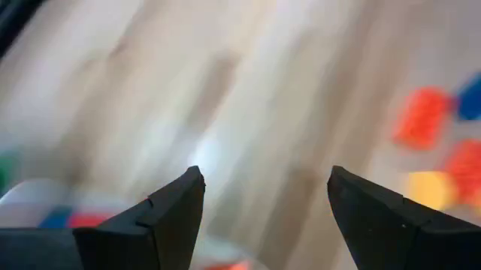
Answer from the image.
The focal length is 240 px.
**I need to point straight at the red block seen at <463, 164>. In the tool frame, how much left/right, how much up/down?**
right: 217 mm; down: 56 mm

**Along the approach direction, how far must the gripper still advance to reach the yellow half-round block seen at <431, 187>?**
109 mm

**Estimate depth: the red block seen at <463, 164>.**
248 mm

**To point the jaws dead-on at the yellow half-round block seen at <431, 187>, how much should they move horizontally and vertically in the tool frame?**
right: 175 mm; down: 72 mm

